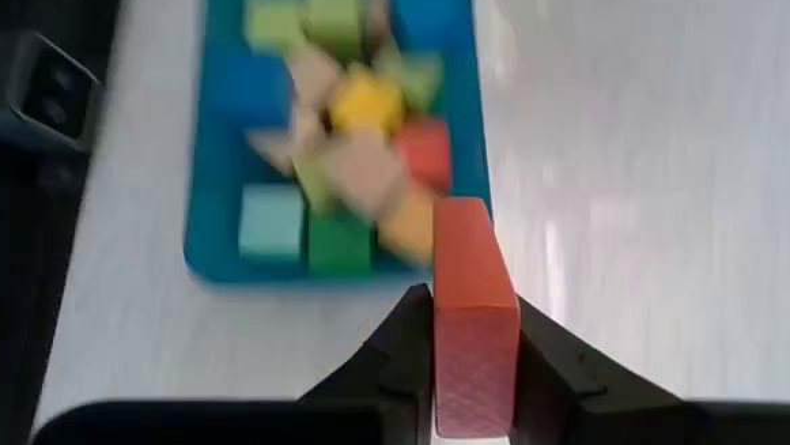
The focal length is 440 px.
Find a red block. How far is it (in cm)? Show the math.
Position in the image: (475, 297)
Edge pixels: (435, 317), (518, 317)
Span in pixels = 518 − 435 = 83 px
True span ≈ 1.4 cm
Distance from the camera = focal length × true span / span in pixels = 440 × 1.4 / 83 = 7.4 cm
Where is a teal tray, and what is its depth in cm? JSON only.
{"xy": [230, 168], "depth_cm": 21.2}
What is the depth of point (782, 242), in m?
0.26
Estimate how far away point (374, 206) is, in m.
0.19
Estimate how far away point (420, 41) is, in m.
0.22
